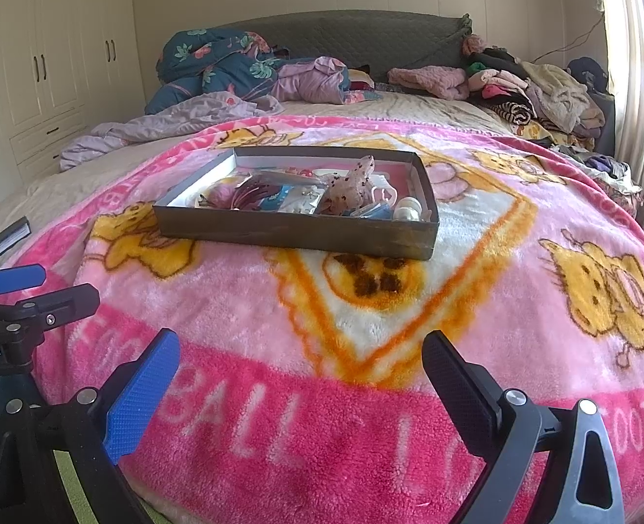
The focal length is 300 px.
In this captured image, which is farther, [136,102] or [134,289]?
[136,102]

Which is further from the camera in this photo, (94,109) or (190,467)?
(94,109)

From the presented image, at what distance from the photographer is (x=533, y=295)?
0.22 m

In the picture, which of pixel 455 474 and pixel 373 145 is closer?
pixel 455 474

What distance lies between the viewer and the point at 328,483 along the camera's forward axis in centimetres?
13.6

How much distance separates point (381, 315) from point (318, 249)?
93mm

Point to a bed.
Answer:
(402, 109)

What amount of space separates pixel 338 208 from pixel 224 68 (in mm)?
1288

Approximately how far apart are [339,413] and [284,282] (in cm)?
12.3

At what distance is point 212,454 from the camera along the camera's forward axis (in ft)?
0.49

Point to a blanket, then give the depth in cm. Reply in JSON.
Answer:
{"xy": [353, 320], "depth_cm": 22.8}

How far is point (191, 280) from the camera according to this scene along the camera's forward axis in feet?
0.86

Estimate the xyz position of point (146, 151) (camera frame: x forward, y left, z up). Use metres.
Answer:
(0.764, 0.537, 0.339)

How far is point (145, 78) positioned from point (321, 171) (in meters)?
2.96

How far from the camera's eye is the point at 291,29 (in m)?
1.70

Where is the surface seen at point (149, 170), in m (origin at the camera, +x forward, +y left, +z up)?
(0.515, 0.348, 0.184)

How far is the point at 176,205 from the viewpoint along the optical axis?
33.9 centimetres

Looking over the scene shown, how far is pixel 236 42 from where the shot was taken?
1.18 meters

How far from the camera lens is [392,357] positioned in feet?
0.65
